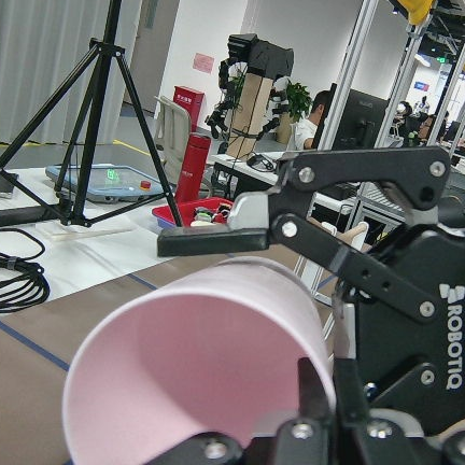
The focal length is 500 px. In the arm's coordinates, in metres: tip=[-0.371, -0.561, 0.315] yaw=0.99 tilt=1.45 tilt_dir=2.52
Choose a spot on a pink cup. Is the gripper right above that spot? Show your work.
Pink cup: at (197, 356)
Where the gripper would land: below the picture
Offset right in the picture ≈ -0.046 m
Offset up in the picture ≈ 0.038 m
Picture right, in the arm's axes = (cos(yaw), sin(yaw)) = (cos(0.99), sin(0.99)) = (0.549, 0.836)
Picture up, in the arm's axes = (-sin(yaw), cos(yaw)) = (-0.836, 0.549)
Move = offset right · picture right + offset up · picture up = -0.046 · (0.549, 0.836) + 0.038 · (-0.836, 0.549) = (-0.057, -0.018) m
Goal = tip + move = (-0.371, -0.561) + (-0.057, -0.018) = (-0.428, -0.579) m
Distance to move = √((-0.057)² + (-0.018)²) = 0.060 m
Lined up (within 0.02 m)? 0.060 ≥ 0.02, so no
